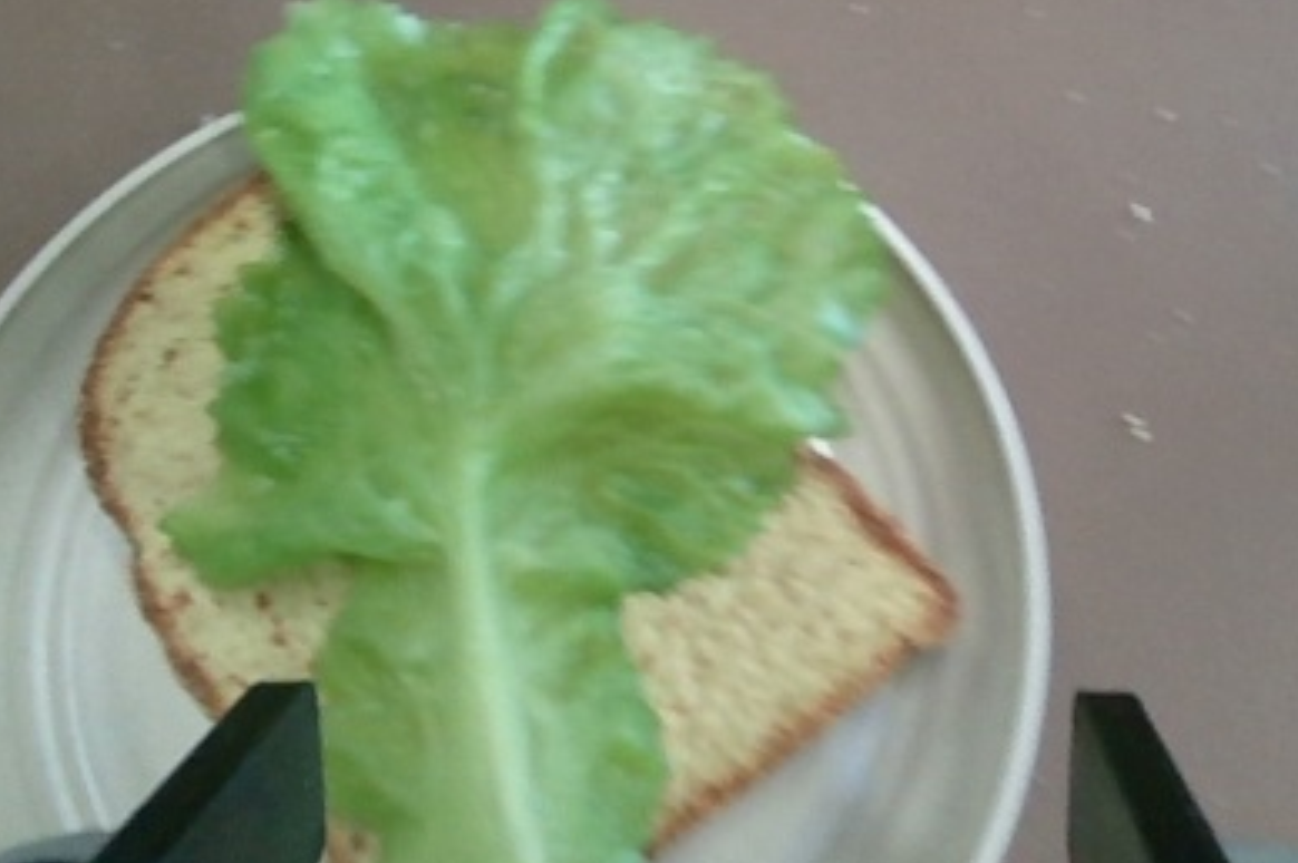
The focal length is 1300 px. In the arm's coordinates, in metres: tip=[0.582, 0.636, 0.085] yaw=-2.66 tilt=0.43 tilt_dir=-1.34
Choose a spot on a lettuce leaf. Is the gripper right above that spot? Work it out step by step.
Lettuce leaf: at (550, 326)
Going straight down, the gripper lands at: (688, 701)
Error right in the picture ≈ -0.024 m
Error up in the picture ≈ 0.059 m
Picture right, in the arm's axes = (cos(yaw), sin(yaw)) = (cos(-2.66), sin(-2.66)) = (-0.886, -0.463)
Picture up, in the arm's axes = (-sin(yaw), cos(yaw)) = (0.463, -0.886)
Move = error right * picture right + error up * picture up = -0.024 * (-0.886, -0.463) + 0.059 * (0.463, -0.886) = (0.049, -0.041) m
Goal = tip + move = (0.582, 0.636) + (0.049, -0.041) = (0.631, 0.595) m
Length of the move = sqrt(0.049^2 + (-0.041)^2) = 0.064 m
Lined up (within 0.02 m)? 0.064 >= 0.02, so no
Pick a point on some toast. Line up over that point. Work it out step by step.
Toast: at (757, 653)
Going straight down, the gripper lands at: (688, 701)
Error right in the picture ≈ 0.012 m
Error up in the picture ≈ 0.007 m
Picture right, in the arm's axes = (cos(yaw), sin(yaw)) = (cos(-2.66), sin(-2.66)) = (-0.886, -0.463)
Picture up, in the arm's axes = (-sin(yaw), cos(yaw)) = (0.463, -0.886)
Move = error right * picture right + error up * picture up = 0.012 * (-0.886, -0.463) + 0.007 * (0.463, -0.886) = (-0.007, -0.012) m
Goal = tip + move = (0.582, 0.636) + (-0.007, -0.012) = (0.575, 0.624) m
Length of the move = sqrt((-0.007)^2 + (-0.012)^2) = 0.014 m
Lined up to begin with (within 0.02 m)? 0.014 < 0.02, so yes
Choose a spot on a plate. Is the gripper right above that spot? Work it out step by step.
Plate: at (28, 710)
Going straight down, the gripper lands at: (688, 701)
Error right in the picture ≈ -0.110 m
Error up in the picture ≈ 0.000 m
Picture right, in the arm's axes = (cos(yaw), sin(yaw)) = (cos(-2.66), sin(-2.66)) = (-0.886, -0.463)
Picture up, in the arm's axes = (-sin(yaw), cos(yaw)) = (0.463, -0.886)
Move = error right * picture right + error up * picture up = -0.110 * (-0.886, -0.463) + 0.000 * (0.463, -0.886) = (0.097, 0.051) m
Goal = tip + move = (0.582, 0.636) + (0.097, 0.051) = (0.679, 0.687) m
Length of the move = sqrt(0.097^2 + 0.051^2) = 0.110 m
Lined up (within 0.02 m)? 0.110 >= 0.02, so no
